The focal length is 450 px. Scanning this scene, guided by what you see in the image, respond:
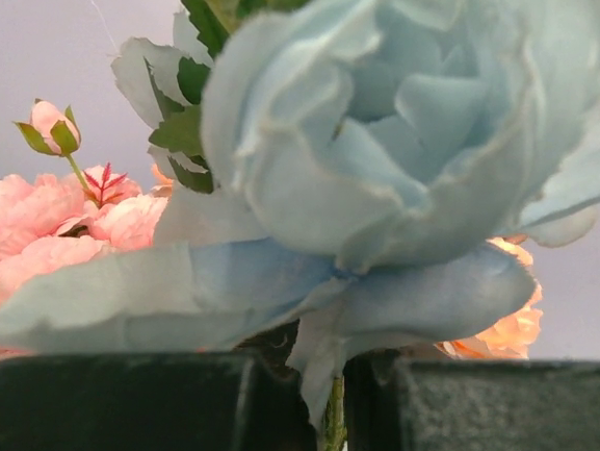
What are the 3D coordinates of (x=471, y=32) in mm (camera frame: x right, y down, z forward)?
(23, -26, 58)

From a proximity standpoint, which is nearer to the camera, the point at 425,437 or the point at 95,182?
the point at 425,437

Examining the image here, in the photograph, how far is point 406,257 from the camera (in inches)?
2.60

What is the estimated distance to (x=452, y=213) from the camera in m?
0.06

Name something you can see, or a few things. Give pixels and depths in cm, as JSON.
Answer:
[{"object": "blue bloom", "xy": [406, 123], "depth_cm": 5.9}]

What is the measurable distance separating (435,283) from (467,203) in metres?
0.02

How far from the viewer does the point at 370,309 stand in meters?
0.07

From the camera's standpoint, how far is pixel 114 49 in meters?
0.44

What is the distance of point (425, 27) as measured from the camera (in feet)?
0.19

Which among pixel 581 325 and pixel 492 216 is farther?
pixel 581 325

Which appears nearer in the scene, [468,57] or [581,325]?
[468,57]

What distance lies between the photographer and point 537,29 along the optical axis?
5.8cm

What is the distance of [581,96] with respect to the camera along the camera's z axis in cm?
5.9

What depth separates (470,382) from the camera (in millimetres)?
31

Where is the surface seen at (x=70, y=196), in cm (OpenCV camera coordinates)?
(-12.3, -1.6, 25.5)

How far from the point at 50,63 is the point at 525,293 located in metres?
0.49
